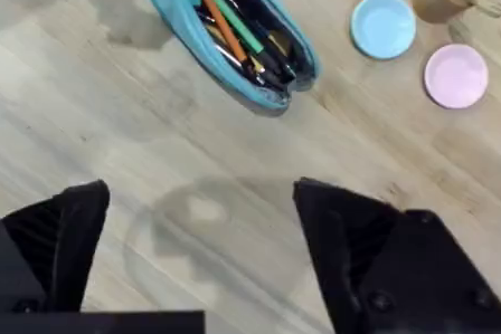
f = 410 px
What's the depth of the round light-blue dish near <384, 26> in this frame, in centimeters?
roughly 50.1 cm
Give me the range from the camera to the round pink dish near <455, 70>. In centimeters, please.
roughly 50.7 cm
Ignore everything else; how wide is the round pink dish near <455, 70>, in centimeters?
roughly 7.9 cm
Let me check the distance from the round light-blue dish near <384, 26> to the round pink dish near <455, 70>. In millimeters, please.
roughly 106 mm
